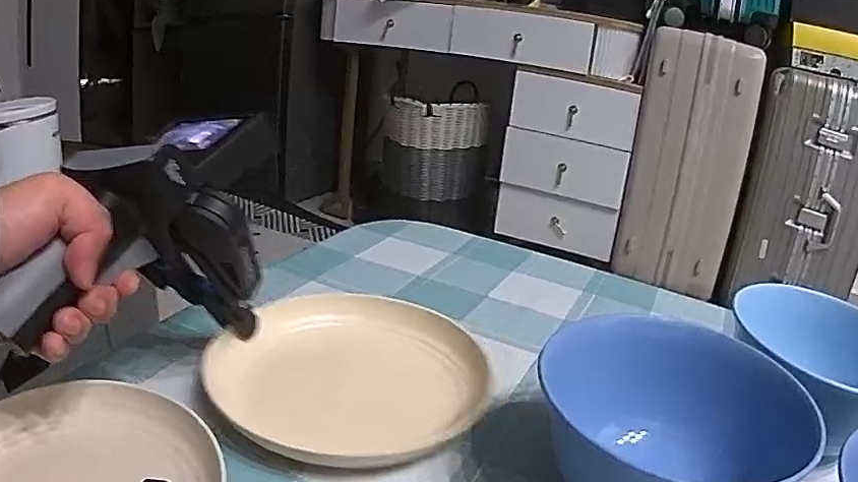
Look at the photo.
Is the basket at column 432, row 141's width bigger than 17 cm?
[a] No
[b] Yes
[b]
Identify the one closer to the camera: the cream plate at column 336, row 380 or the basket at column 432, row 141.
[a] the cream plate
[b] the basket
[a]
Can you tell how far the light blue bowl at column 664, row 412 is from the camera?
[a] 64.3 cm
[b] 23.3 cm
[c] 38.7 cm
[c]
Give the 3D distance separating the light blue bowl at column 664, row 412 and the basket at column 432, row 141.
[a] 269.5 cm
[b] 81.9 cm
[c] 489.1 cm
[d] 148.6 cm
[d]
